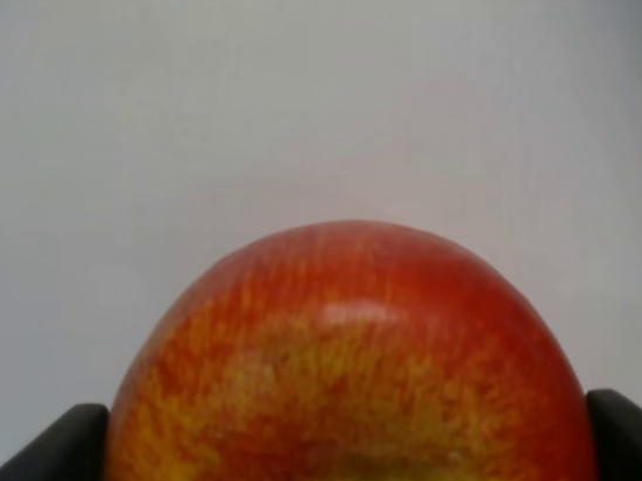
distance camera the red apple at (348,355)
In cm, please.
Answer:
I'd estimate 9cm.
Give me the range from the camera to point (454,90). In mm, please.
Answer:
It's 153mm away.
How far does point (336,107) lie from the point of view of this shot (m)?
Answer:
It's roughly 0.15m from the lens.
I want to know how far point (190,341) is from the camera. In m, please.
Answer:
0.10m.
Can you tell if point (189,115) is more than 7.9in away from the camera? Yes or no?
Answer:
No.
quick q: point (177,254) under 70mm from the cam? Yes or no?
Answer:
No.
